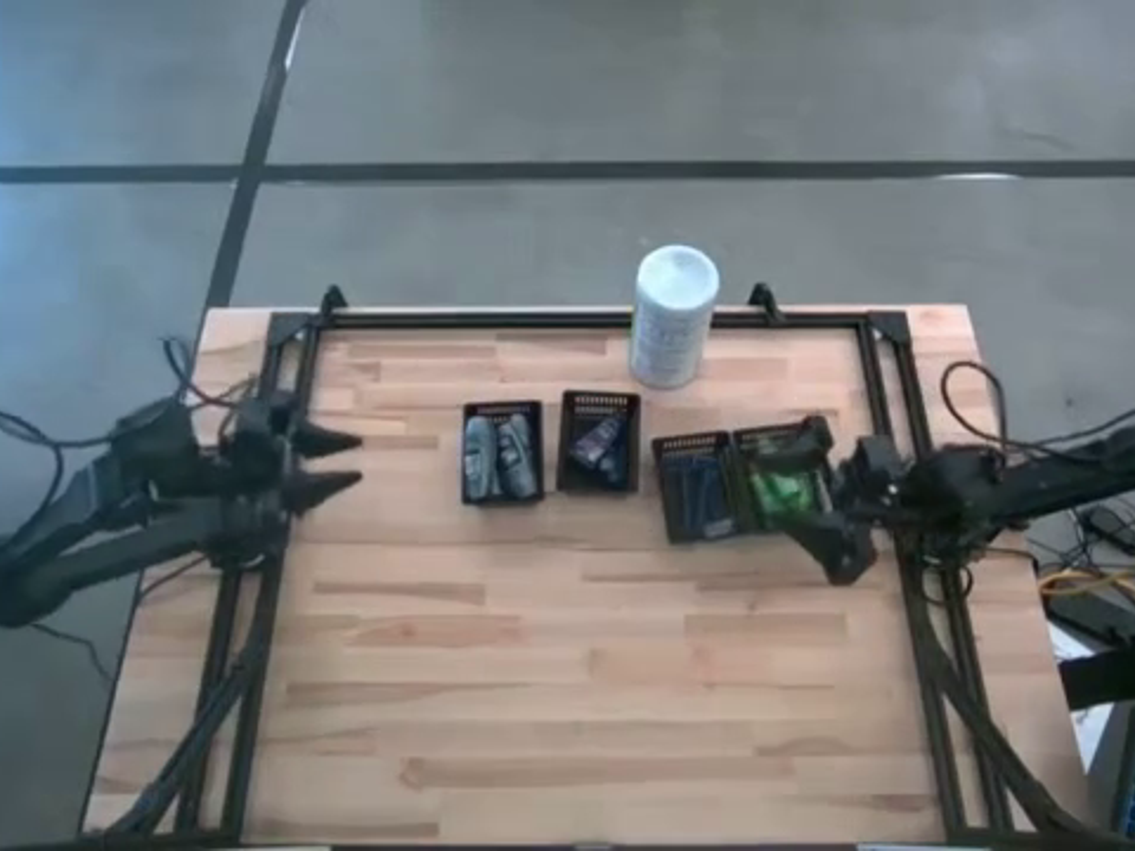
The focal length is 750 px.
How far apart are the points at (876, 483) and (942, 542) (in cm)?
22.8
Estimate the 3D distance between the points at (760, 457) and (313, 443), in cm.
49.6
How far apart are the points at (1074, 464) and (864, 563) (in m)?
0.26
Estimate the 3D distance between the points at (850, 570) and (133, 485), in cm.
71.2
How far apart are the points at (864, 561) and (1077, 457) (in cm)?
26.6
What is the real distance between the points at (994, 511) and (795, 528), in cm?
23.8
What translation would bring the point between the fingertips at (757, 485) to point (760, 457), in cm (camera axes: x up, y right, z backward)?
2.8, 0.8, -2.1
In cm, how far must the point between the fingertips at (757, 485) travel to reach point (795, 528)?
5.7
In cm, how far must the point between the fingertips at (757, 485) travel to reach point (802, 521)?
5.8
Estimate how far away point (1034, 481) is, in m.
0.79
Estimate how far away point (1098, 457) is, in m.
0.77
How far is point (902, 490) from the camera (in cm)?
73.0
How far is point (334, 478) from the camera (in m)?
0.81
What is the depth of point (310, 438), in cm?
84.9
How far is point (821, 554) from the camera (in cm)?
76.1
